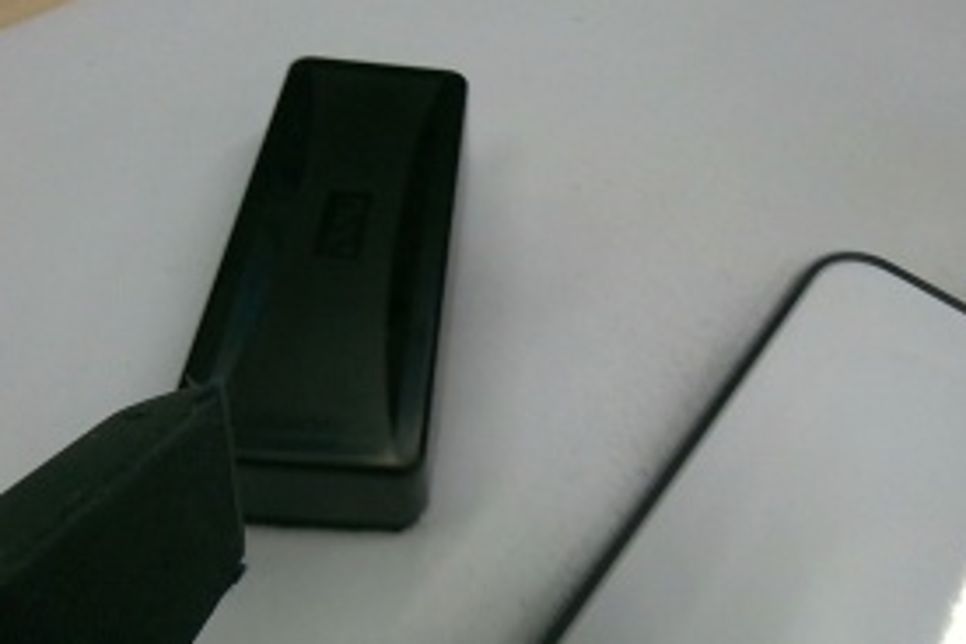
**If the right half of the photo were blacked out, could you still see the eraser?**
yes

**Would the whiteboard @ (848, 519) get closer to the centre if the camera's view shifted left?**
no

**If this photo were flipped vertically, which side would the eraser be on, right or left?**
left

